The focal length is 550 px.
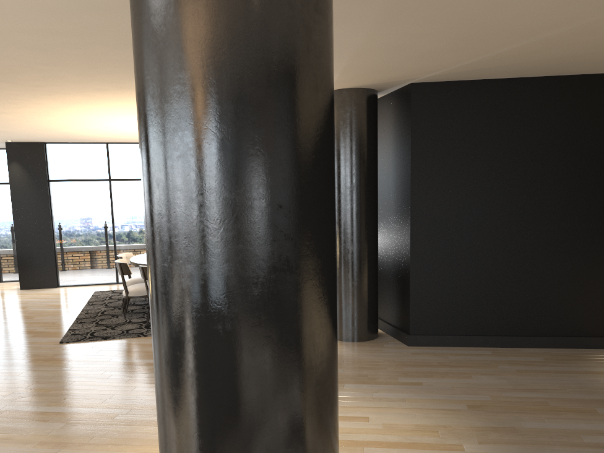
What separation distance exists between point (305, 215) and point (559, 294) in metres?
4.31

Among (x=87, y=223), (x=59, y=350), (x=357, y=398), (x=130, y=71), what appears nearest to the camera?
(x=357, y=398)

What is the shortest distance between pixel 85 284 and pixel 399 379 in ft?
25.7

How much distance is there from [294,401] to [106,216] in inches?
368

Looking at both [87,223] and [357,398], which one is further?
[87,223]

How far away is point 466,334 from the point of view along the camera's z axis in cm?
572

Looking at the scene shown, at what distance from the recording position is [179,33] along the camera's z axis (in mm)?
2007

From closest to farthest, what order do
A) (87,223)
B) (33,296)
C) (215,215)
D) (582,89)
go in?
(215,215)
(582,89)
(33,296)
(87,223)

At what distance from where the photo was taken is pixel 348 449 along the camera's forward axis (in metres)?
3.40

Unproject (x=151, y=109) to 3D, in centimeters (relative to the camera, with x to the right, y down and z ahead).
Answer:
(-55, -43, 206)

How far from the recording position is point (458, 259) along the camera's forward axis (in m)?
5.69

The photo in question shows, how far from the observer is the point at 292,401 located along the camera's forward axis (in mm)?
2208

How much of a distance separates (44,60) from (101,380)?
2753mm

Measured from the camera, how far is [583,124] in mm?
5461

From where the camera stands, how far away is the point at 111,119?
7680 mm

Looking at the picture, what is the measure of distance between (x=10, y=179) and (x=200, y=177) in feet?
31.4

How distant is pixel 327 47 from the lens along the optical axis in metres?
2.35

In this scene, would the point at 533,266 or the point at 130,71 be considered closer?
the point at 130,71

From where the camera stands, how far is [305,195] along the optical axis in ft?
7.32

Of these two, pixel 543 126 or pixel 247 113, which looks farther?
pixel 543 126

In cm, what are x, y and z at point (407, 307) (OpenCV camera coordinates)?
(114, 88, 585)

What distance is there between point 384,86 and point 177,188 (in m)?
4.22

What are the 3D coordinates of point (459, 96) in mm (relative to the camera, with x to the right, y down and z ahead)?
(1575, -1294, 5610)
